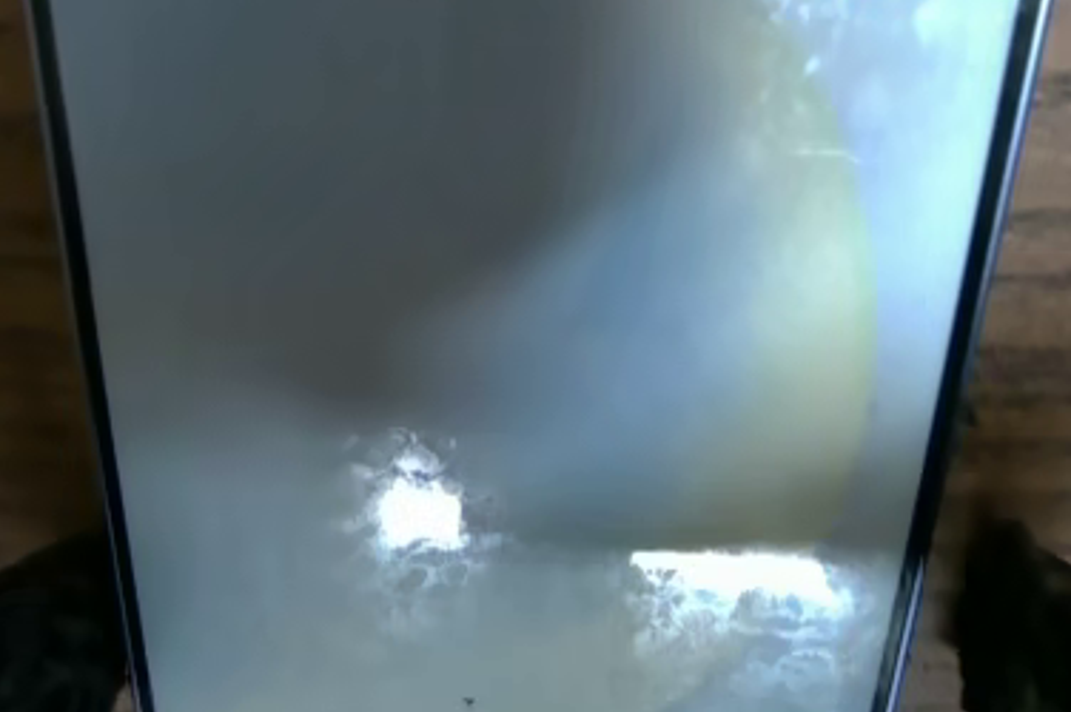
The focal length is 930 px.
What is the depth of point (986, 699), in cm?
9.6
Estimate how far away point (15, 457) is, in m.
0.092
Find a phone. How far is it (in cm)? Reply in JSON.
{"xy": [499, 169], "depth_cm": 7.1}
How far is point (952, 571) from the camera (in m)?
0.095
